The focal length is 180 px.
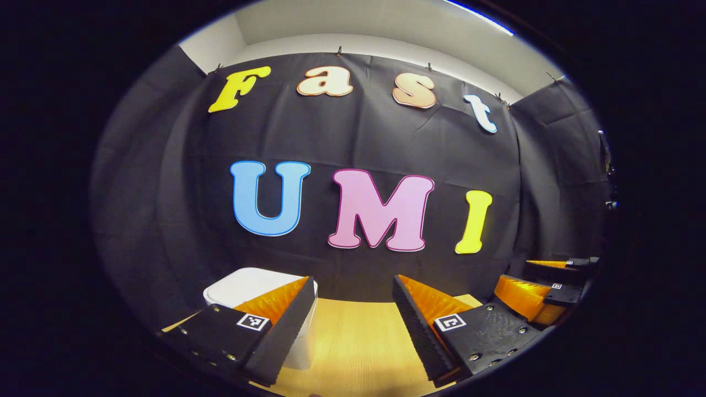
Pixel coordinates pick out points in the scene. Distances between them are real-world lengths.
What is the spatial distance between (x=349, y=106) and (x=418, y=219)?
1.818 ft

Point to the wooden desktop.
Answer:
(347,347)

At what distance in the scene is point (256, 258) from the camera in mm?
631

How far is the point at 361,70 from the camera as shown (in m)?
0.582

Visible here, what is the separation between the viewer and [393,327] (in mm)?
482

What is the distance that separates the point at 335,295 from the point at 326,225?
1.148ft

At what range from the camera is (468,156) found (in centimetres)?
58.9

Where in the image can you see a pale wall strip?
(386,48)

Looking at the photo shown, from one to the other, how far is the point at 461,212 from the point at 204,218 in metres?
1.125

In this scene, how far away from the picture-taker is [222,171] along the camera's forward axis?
58.9 centimetres

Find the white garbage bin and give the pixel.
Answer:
(242, 284)

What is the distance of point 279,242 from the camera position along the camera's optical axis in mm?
621

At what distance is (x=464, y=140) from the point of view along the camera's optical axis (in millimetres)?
592

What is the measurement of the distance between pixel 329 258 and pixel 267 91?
0.867 meters

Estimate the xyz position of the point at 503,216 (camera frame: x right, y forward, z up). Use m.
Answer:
(0.683, 0.585, -0.063)

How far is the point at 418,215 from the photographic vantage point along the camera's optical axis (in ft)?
1.966

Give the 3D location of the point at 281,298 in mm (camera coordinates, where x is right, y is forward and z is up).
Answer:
(-51, 101, -76)
